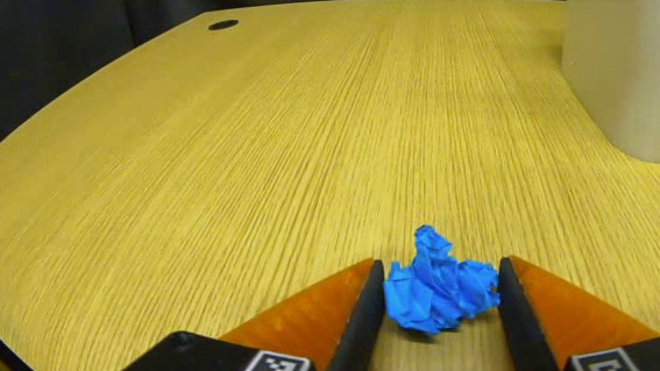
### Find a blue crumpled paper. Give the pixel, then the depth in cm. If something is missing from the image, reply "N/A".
(440, 292), 13 cm

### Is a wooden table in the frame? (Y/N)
Y

